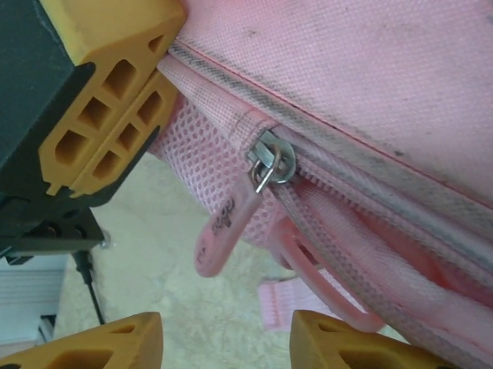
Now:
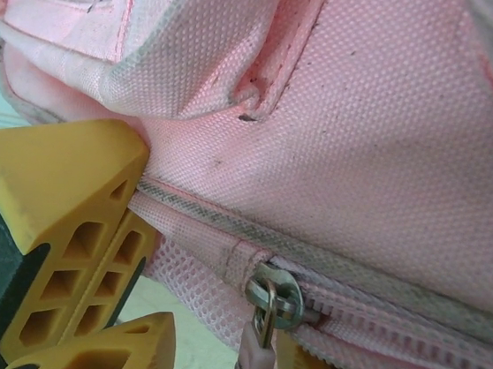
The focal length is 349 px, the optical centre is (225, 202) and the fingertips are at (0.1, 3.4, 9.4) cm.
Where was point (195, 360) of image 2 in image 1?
[176, 266]
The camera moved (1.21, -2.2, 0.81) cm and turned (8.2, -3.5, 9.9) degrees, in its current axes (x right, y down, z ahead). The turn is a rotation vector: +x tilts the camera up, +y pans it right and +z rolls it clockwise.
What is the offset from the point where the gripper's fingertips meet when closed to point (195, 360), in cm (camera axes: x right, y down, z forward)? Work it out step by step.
Match in image 1: (176, 266)
Lens distortion: small
Without the rotation = (176, 266) rotated by (-8.2, 3.5, -9.9) degrees = (213, 325)
Parallax in y = 325 - 360 = -35 px
Pixels from centre = 325 - 202 = 123 px
Depth = (focal length * move down - pixels from centre * move ahead) / parallax = (349 * (-2.2) - 123 * 0.81) / (-35) = (-767.8 - 99.63) / (-35) = -867.43 / (-35) = 24.8 cm
Right of the camera = (x - centre x) * depth / focal length = (195 - 225) * 24.8 / 349 = -2.1 cm
Down from the camera = (y - centre y) * depth / focal length = (360 - 202) * 24.8 / 349 = 11.2 cm
Offset = (right, down, depth) - fingertips = (-2.1, 11.2, 24.8) - (0.1, 3.4, 9.4) = (-2.2, 7.8, 15.4) cm
Between the fingers? no
